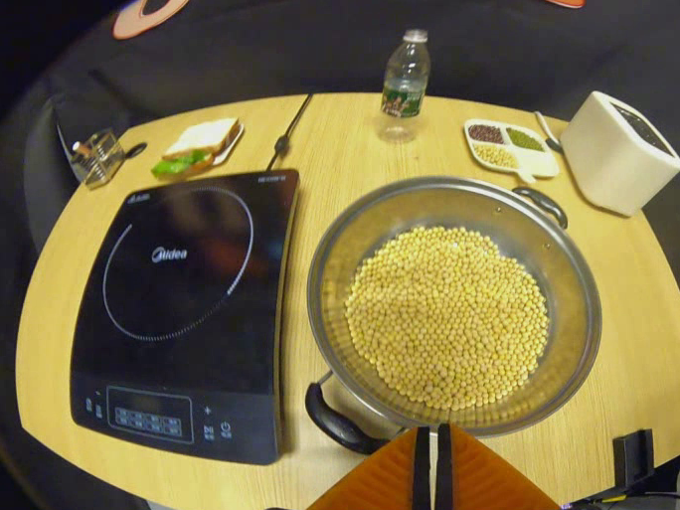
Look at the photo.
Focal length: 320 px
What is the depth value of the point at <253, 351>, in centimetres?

~25.3 centimetres

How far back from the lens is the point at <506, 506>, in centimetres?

~5.3 centimetres

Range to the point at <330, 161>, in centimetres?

~46.3 centimetres

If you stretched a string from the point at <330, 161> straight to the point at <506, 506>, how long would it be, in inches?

~18.9 inches

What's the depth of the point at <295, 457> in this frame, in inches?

~8.8 inches

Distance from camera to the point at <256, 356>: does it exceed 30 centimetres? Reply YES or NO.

NO

